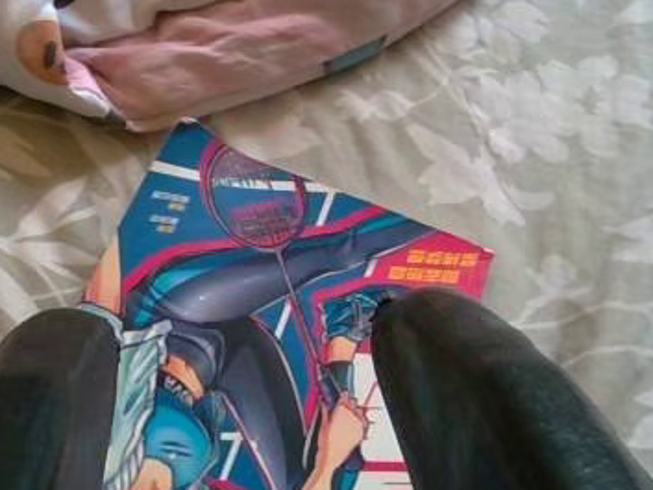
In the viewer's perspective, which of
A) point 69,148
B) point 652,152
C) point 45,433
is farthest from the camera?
point 652,152

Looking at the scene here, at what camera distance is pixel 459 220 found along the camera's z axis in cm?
29.5

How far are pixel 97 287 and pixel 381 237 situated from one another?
104 mm

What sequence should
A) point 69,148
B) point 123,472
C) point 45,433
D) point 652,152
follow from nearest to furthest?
point 45,433, point 123,472, point 69,148, point 652,152

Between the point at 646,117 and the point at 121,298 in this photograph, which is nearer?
the point at 121,298

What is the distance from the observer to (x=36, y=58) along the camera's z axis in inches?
10.11

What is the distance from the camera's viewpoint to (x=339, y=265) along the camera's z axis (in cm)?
26.8

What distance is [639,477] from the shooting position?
6.4 cm

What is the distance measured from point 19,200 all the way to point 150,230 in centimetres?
5.1

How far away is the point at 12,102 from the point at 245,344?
0.435 ft

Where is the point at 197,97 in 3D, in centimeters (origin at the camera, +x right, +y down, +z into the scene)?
(-5.1, -5.7, 28.2)

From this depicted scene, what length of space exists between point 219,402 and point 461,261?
0.341 feet

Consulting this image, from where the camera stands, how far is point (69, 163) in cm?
27.0

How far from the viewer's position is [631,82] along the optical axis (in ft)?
1.127

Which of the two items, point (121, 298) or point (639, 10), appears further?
point (639, 10)

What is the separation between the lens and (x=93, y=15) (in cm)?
27.3

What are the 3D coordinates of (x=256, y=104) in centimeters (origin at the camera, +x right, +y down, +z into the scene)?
(-3.0, -5.7, 30.0)

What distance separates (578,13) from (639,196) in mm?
97

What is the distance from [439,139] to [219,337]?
0.128 m

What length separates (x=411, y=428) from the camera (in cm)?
10.0

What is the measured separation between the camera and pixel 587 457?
6.4 centimetres

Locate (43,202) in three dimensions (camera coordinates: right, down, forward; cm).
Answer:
(-10.4, -1.6, 26.1)
